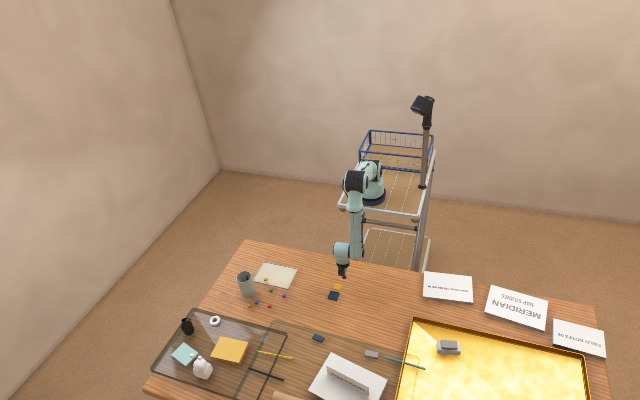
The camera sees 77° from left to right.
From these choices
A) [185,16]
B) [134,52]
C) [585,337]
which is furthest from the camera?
[185,16]

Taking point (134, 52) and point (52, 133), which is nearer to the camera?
point (52, 133)

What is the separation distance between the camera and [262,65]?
3572mm

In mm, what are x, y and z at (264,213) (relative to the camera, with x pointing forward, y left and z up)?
(3881, 531, -129)

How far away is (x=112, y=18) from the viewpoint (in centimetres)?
298.3

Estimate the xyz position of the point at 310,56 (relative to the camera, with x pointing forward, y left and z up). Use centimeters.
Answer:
(336.6, 7.9, 119.2)

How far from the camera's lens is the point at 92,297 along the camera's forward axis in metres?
3.161

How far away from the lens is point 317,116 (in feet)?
12.151

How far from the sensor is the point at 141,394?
2.576 metres

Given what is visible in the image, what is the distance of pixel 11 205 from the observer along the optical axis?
2493 millimetres

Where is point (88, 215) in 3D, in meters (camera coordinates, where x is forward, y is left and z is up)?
(3.023, 1.727, -0.116)

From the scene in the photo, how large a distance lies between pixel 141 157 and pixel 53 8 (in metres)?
1.231

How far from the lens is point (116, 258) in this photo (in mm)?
3334

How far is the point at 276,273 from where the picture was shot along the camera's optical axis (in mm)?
2274

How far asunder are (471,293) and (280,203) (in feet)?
7.574

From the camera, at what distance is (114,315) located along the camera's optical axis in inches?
121.79

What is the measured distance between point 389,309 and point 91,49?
2.667 meters

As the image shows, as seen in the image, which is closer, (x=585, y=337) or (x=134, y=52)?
(x=585, y=337)

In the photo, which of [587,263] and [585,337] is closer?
[585,337]

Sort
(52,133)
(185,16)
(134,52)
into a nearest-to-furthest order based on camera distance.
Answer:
(52,133) → (134,52) → (185,16)

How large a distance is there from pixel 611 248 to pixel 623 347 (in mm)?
903

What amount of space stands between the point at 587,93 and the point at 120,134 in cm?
346.9

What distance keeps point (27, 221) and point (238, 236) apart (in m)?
1.569
